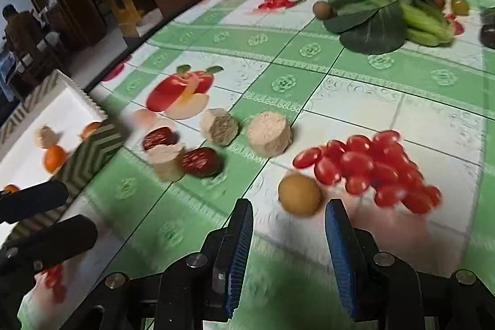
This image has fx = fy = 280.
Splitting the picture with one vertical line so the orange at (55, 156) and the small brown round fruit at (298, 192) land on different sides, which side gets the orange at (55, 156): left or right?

left

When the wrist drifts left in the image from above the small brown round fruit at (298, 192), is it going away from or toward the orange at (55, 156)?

toward

